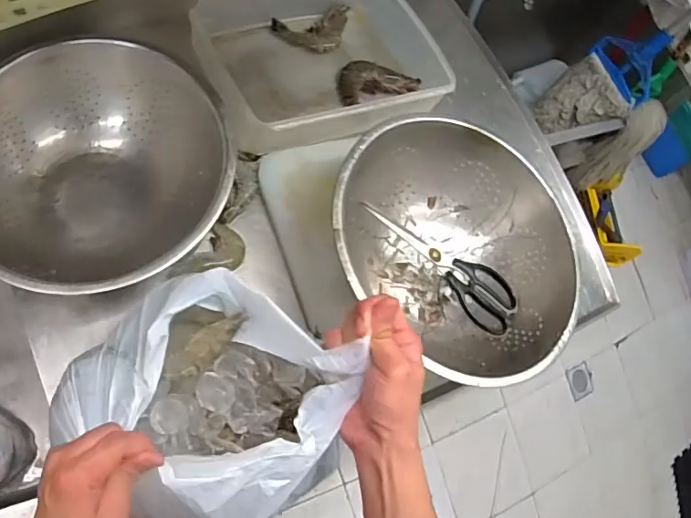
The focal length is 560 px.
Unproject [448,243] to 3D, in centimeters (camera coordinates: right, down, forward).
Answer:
(15.0, -2.5, 80.0)

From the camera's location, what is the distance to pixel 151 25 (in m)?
0.763

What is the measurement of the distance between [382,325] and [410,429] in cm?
9.0

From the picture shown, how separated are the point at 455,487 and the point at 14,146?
1.461 metres

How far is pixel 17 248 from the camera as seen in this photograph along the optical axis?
553mm

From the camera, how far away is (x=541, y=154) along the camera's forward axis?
94.7cm

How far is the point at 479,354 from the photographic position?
683 millimetres

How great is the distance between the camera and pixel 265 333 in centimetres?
50.2

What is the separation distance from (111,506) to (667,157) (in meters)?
2.642

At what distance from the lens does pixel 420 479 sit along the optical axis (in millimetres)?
448

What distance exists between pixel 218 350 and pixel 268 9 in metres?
0.565

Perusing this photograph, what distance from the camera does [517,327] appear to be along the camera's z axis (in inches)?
27.89

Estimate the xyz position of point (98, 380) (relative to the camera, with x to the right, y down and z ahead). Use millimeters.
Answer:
(-229, 112, 477)

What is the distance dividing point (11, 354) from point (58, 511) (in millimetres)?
698

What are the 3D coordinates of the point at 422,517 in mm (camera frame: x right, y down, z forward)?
(76, 210, 438)

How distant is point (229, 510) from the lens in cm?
42.2

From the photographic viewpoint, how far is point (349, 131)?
0.766 metres
